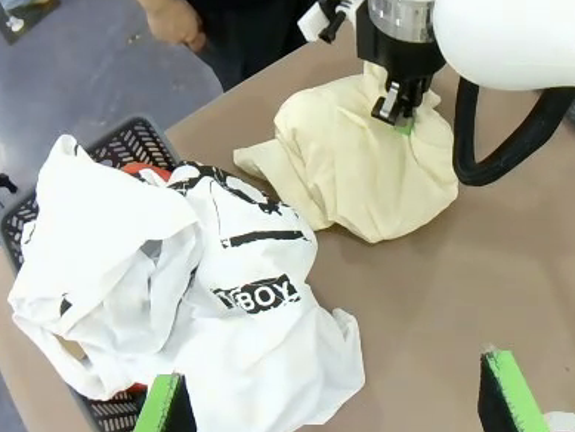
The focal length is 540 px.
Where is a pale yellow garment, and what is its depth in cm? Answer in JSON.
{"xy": [340, 166], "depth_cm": 60.0}
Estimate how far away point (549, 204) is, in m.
0.621
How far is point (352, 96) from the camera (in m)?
0.616
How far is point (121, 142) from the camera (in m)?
0.576
